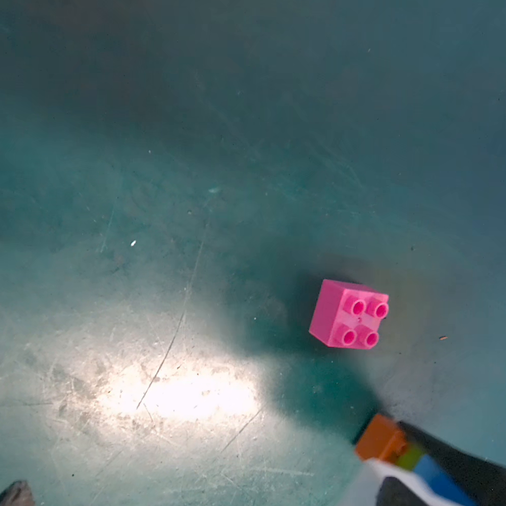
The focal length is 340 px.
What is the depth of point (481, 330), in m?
0.255
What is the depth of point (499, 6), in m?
0.178
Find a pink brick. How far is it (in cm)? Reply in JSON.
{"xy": [352, 308], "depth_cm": 18.4}
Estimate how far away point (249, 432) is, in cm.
21.6
